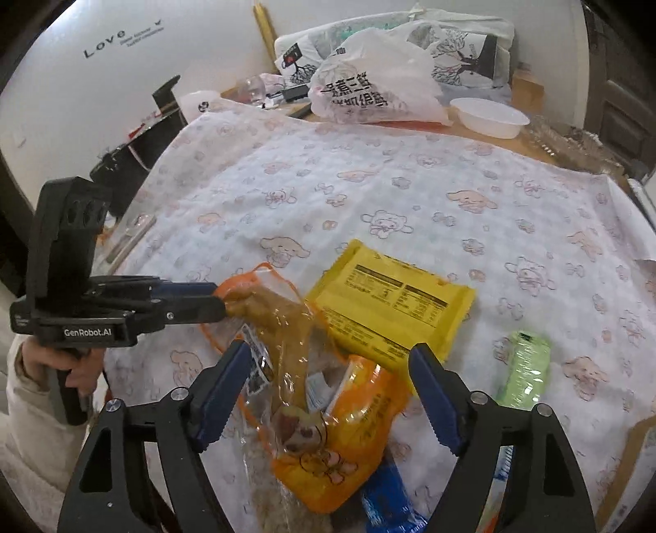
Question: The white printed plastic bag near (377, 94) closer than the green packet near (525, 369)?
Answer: no

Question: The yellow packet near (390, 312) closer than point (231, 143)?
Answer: yes

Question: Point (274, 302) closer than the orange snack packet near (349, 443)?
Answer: no

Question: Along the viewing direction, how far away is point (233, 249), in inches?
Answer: about 9.4 in

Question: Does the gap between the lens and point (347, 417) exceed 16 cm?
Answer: no

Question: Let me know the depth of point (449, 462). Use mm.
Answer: about 97 mm

